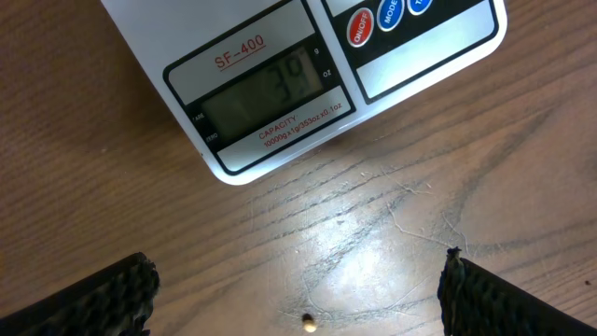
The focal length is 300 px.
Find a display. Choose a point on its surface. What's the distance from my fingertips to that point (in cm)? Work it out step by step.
Where the fingertips would meet: at (297, 275), depth ≈ 9.5 cm
Display: at (252, 103), depth ≈ 13.5 cm
Ahead = object depth − fingertip depth = 13.5 − 9.5 = 4.0 cm
Right of the fingertips ≈ -2.1 cm
Down from the fingertips ≈ -6.3 cm
Straight-line distance = √(ahead² + right² + down²) = √(4.0² + (-2.1)² + (-6.3)²) = 7.8 cm
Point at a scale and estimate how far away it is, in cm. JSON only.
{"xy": [274, 71], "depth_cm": 13.2}
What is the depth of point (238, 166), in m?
0.144
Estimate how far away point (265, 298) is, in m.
0.180
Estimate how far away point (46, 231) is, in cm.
16.5
